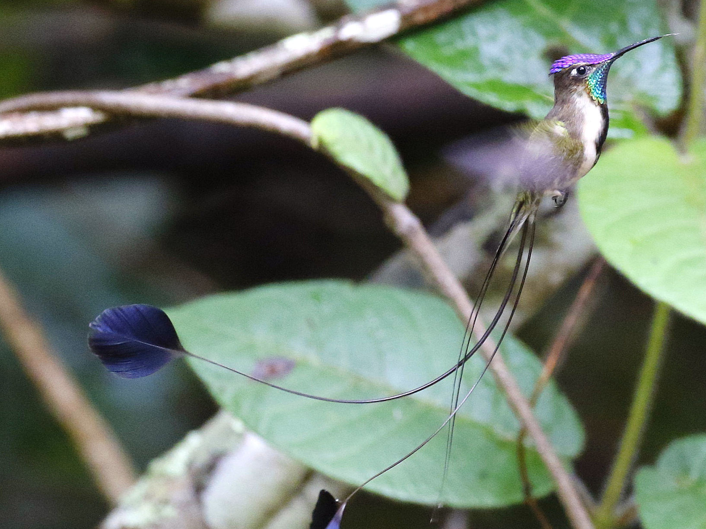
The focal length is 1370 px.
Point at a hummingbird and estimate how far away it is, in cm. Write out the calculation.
Pixel: (534, 176)
Opposite edges: (131, 377), (662, 35)
Span in pixels = √((662 − 131)² + (377 − 35)²) = 632 px
Real span ≈ 13.5 cm
Depth = focal length × real span / span in pixels = 1370 × 13.5 / 632 = 29.3 cm
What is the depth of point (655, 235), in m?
0.416
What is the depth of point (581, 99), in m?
0.295
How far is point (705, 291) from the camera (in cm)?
39.6
